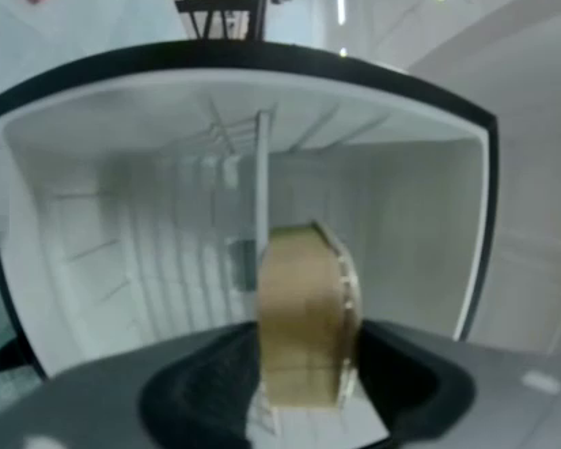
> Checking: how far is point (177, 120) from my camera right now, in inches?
approx. 5.8 in
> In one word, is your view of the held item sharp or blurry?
Blurry
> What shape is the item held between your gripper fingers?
Roughly rectangular and boxy
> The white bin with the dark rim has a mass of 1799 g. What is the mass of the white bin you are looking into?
1799 g
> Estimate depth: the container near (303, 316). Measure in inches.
approx. 3.6 in
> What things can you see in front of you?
A tan boxy item between dark gripper fingers, a white dark-rimmed bin with a divider, and a pale floor.
